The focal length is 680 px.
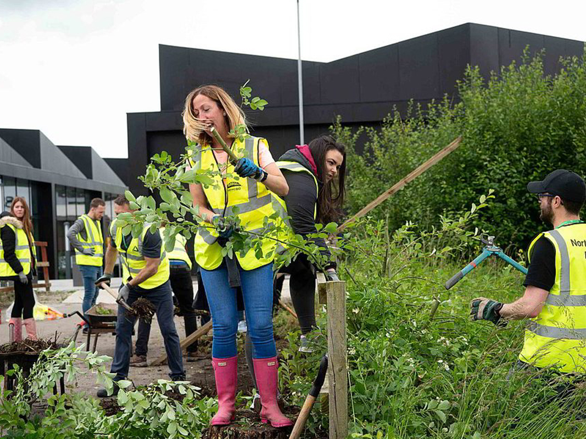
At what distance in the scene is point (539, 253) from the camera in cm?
343

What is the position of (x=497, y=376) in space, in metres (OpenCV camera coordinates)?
(0.97, 0.75, 3.22)

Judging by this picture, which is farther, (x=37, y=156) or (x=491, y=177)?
(x=37, y=156)

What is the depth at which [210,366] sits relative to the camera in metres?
7.11

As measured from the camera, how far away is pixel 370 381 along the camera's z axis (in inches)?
132

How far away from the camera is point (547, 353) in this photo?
325cm

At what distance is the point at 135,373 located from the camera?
692 centimetres

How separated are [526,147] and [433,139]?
2128 mm

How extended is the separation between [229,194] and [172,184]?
1.97 ft

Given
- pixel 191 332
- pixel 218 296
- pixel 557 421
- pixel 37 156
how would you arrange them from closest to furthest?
pixel 557 421 → pixel 218 296 → pixel 191 332 → pixel 37 156

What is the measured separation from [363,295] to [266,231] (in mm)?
1214

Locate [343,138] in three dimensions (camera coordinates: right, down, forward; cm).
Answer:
(124, -200, 1663)

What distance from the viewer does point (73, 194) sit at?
114 feet

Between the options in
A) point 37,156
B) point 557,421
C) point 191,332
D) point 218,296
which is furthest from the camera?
point 37,156

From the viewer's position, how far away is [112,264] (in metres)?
7.62

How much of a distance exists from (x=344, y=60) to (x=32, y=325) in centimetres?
1771

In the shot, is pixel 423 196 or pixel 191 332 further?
pixel 423 196

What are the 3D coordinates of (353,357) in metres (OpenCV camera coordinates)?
(0.34, 0.77, 3.77)

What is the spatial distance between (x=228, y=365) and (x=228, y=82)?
69.1 feet

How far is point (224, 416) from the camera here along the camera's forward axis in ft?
11.3

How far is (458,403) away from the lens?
3.22 meters

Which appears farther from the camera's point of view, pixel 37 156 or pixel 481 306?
pixel 37 156

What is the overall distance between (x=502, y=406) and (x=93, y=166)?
4311 centimetres
